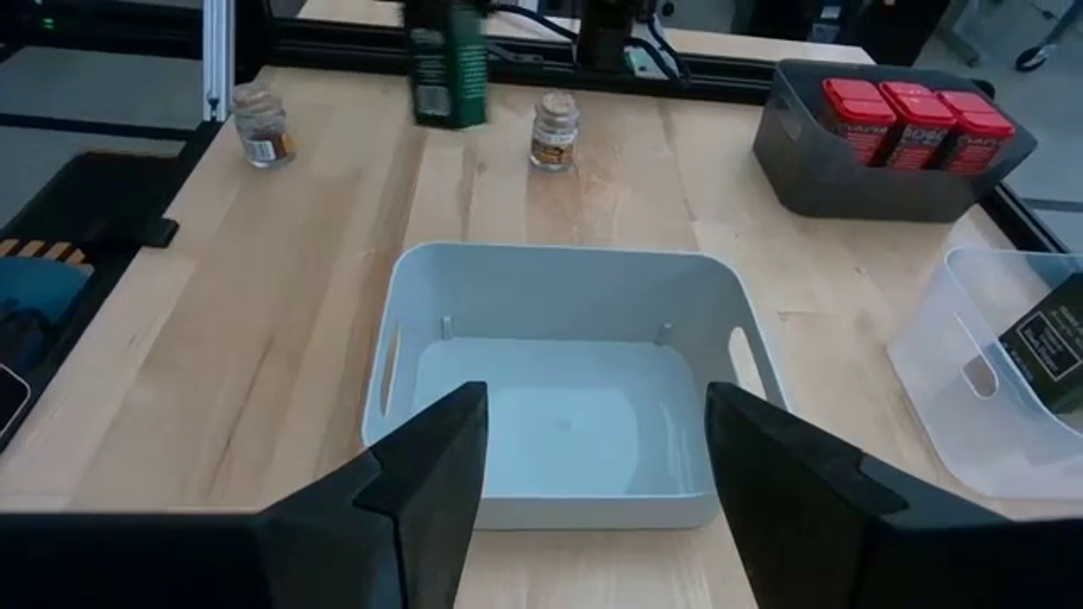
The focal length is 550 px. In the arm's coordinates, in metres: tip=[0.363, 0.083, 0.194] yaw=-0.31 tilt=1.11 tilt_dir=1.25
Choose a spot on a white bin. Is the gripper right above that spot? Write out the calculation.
White bin: at (593, 330)
Where the gripper would land: below the image
Gap right in the image ~ 0.027 m
Gap up in the image ~ 0.176 m
Image right, in the arm's axes = (cos(yaw), sin(yaw)) = (cos(-0.31), sin(-0.31)) = (0.952, -0.305)
Image up, in the arm's axes = (-sin(yaw), cos(yaw)) = (0.305, 0.952)
Move = gap right * image right + gap up * image up = 0.027 * (0.952, -0.305) + 0.176 * (0.305, 0.952) = (0.079, 0.159) m
Goal = tip + move = (0.363, 0.083) + (0.079, 0.159) = (0.442, 0.242) m
Length of the move = sqrt(0.079**2 + 0.159**2) = 0.178 m
Lined up (within 0.02 m)? 0.178 >= 0.02, so no
